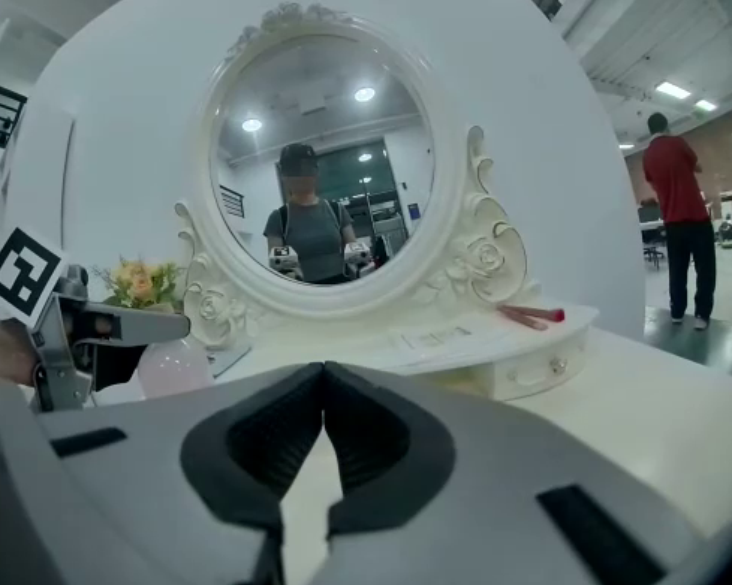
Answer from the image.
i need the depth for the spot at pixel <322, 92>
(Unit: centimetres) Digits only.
36.3
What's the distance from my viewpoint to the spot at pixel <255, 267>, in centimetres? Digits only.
36.8
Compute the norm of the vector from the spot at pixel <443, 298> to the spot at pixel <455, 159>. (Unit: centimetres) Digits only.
23.5
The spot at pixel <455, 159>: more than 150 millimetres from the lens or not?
Yes
